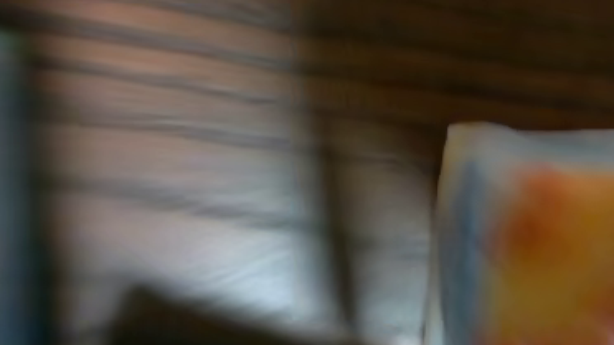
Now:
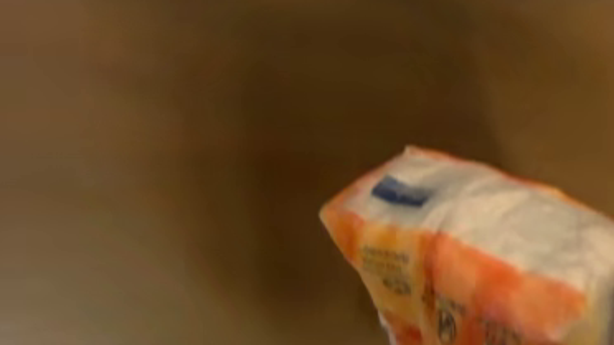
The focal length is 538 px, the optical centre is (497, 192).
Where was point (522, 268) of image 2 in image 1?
moved
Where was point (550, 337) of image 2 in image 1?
moved
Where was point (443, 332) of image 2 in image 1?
moved
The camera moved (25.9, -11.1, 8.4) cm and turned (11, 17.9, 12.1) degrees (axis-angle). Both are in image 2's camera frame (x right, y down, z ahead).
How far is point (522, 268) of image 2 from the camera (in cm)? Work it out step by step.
Same point in image 1: it moved, so can't triangulate
Depth by eye ~ 7.1 cm
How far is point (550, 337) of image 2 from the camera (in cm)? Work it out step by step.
Same point in image 1: it moved, so can't triangulate
Depth by eye ~ 6.5 cm
